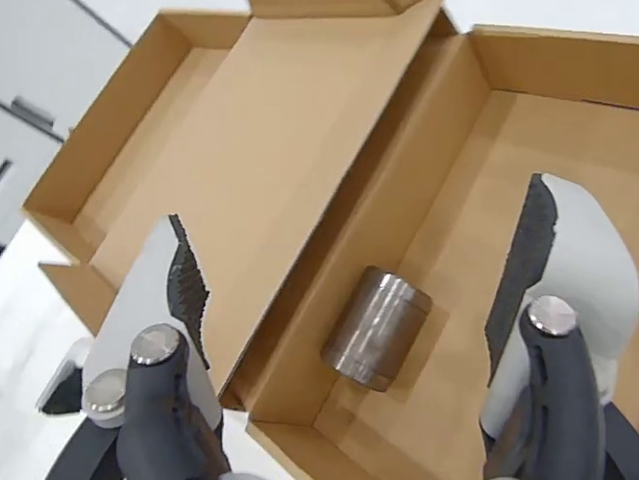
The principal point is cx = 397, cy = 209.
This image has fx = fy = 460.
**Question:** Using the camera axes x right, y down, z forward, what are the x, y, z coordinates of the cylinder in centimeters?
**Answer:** (-0.6, 7.6, 29.1)

